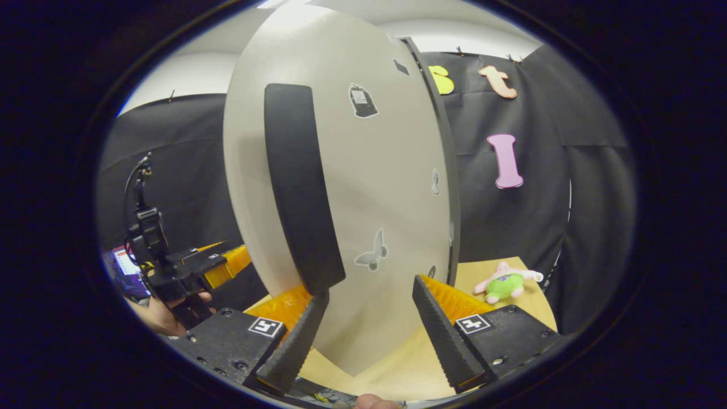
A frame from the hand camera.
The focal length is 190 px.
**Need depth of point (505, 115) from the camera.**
~25.7 in

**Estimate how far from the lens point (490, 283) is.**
~19.4 in

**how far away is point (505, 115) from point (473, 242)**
~33.2 in

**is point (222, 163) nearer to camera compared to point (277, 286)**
No

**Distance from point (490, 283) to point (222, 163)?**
~48.1 in

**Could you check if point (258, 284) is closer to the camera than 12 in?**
No

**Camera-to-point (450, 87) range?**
~29.9 in

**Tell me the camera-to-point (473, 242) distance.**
~34.3 in

